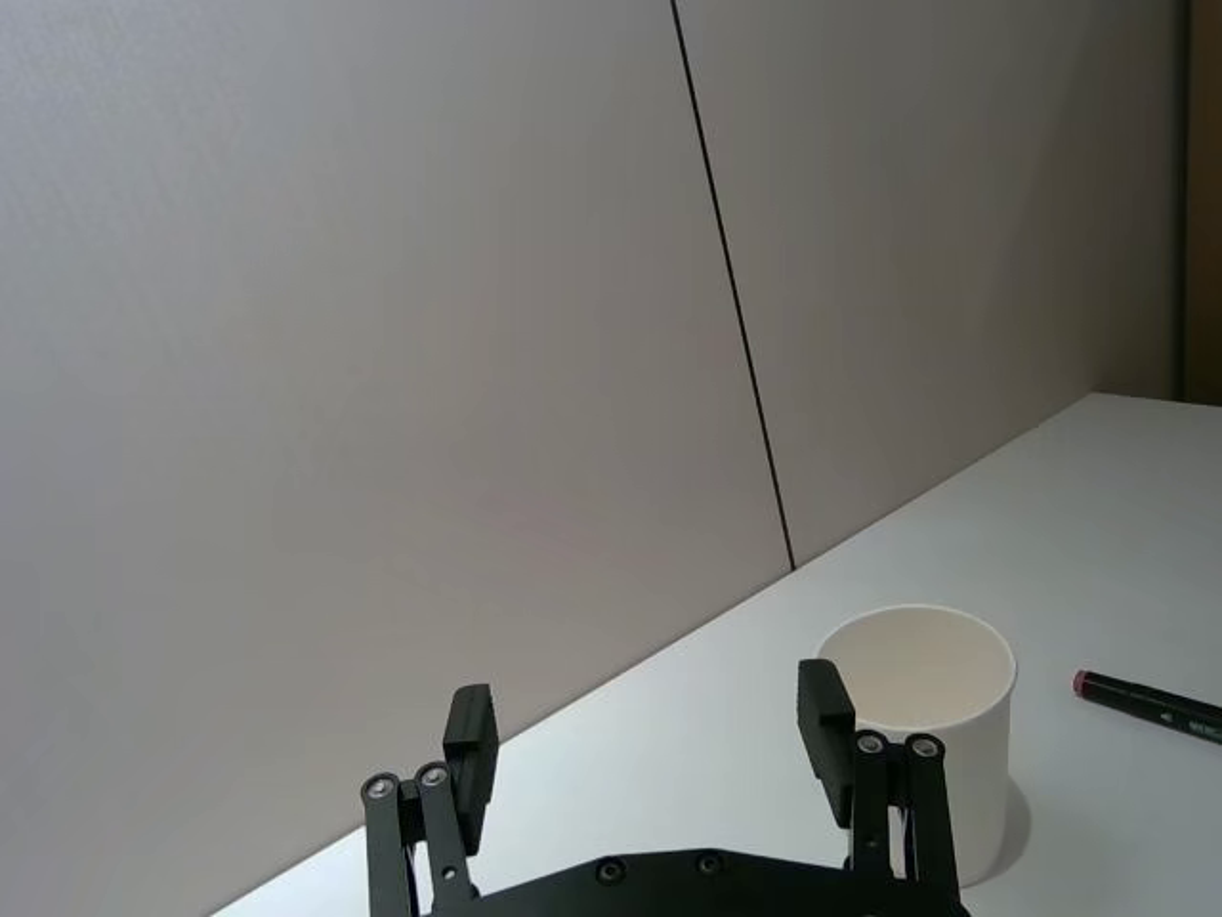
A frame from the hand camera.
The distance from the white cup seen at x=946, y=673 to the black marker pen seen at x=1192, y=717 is 14.2 centimetres.
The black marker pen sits 38.0 centimetres from the camera.
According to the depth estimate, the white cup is 35.7 centimetres from the camera.
